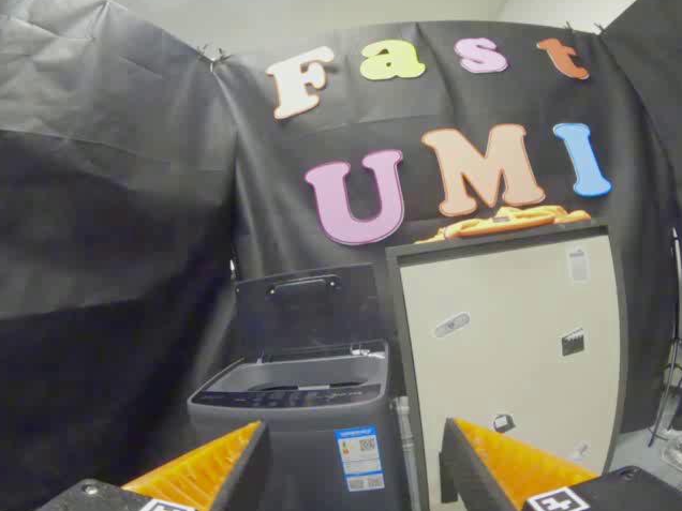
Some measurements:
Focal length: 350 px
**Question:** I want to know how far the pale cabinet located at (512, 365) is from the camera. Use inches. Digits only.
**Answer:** 16.2

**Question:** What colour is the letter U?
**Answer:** Pinkish purple

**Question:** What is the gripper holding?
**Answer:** The gripper is open and isn't holding anything.

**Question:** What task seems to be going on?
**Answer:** Possibly loading laundry into a washer

